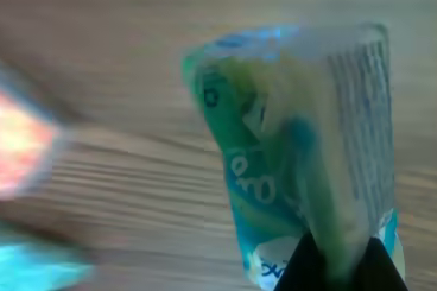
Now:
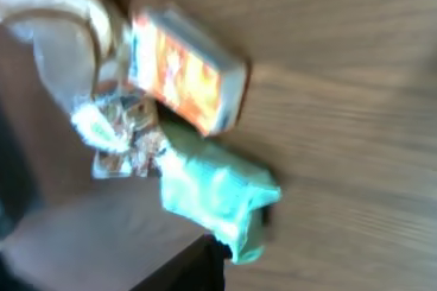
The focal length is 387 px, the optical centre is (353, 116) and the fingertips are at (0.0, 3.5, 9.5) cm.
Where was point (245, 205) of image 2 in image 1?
out of view
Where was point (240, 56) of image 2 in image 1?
[56, 109]
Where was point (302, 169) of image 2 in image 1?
[116, 240]
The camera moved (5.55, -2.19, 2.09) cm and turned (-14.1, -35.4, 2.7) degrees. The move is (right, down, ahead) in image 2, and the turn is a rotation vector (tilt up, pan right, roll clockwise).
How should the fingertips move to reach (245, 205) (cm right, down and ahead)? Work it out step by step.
Same point in image 1: out of view, so can't triangulate
Depth ≈ 24.4 cm
Right of the camera = (x − centre x) × depth ÷ focal length = (245 − 353) × 24.4 ÷ 387 = -6.8 cm
Down from the camera = (y − centre y) × depth ÷ focal length = (205 − 116) × 24.4 ÷ 387 = 5.6 cm
Offset = (right, down, depth) − fingertips = (-6.8, 5.6, 24.4) − (0.0, 3.5, 9.5) = (-6.8, 2.1, 14.9) cm
Between the fingers? no
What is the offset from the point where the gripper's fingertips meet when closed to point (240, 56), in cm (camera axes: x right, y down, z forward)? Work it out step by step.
Same point in image 1: (56, 109)
Lens distortion: small
Corrected for the turn = (56, 109) rotated by (14.1, 35.4, -2.7) degrees = (334, 27)
Shift in x = 334 − 240 = 94 px
Pixels from centre = 334 − 353 = -19 px
Depth = (focal length × move right − pixels from centre × move ahead) ÷ shift = (387 × 5.55 − (-19) × 2.09) ÷ 94 = (2147.85 − (-39.71)) ÷ 94 = 2187.56 ÷ 94 = 23.3 cm
Right of the camera = (x − centre x) × depth ÷ focal length = (240 − 353) × 23.3 ÷ 387 = -6.8 cm
Down from the camera = (y − centre y) × depth ÷ focal length = (56 − 116) × 23.3 ÷ 387 = -3.6 cm
Offset = (right, down, depth) − fingertips = (-6.8, -3.6, 23.3) − (0.0, 3.5, 9.5) = (-6.8, -7.1, 13.8) cm
Between the fingers? no
